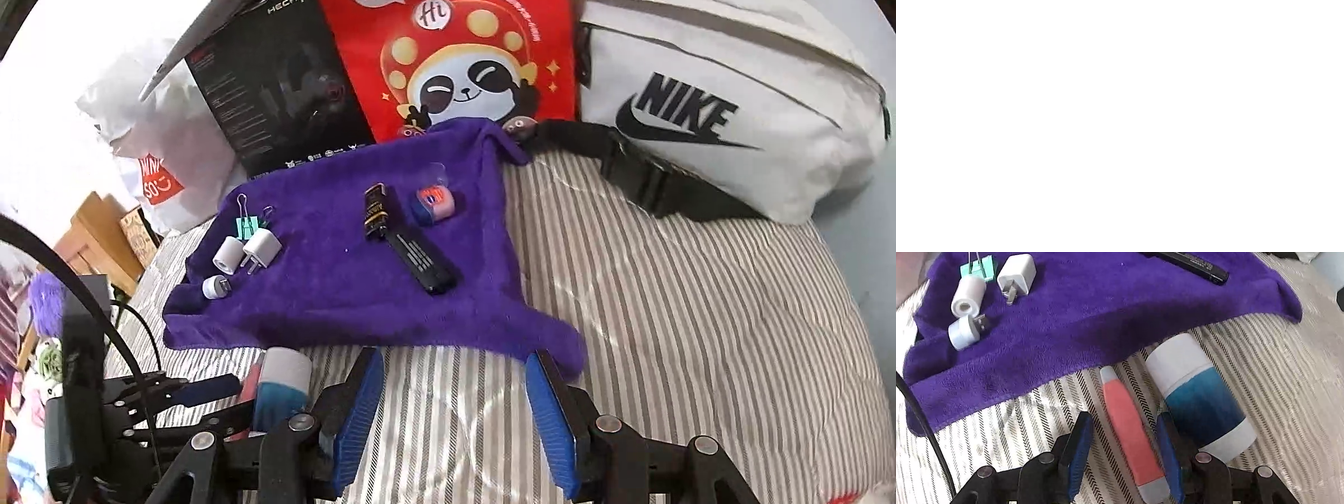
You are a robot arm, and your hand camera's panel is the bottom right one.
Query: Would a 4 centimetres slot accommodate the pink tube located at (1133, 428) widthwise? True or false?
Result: true
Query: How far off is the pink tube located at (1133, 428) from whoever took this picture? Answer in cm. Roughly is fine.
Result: 12 centimetres
